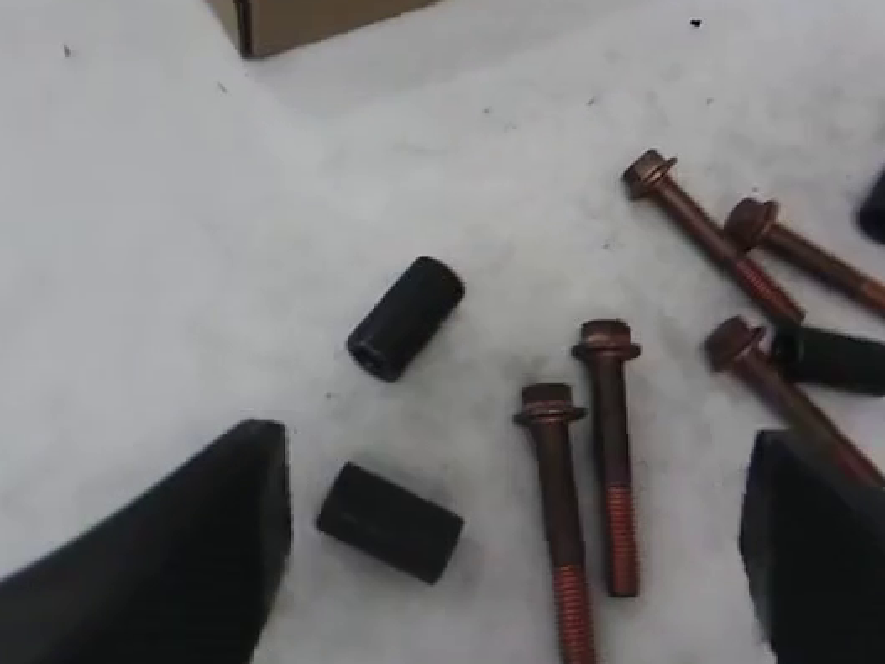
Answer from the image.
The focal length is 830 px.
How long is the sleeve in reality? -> About 0.034 m
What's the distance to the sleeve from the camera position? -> About 0.206 m
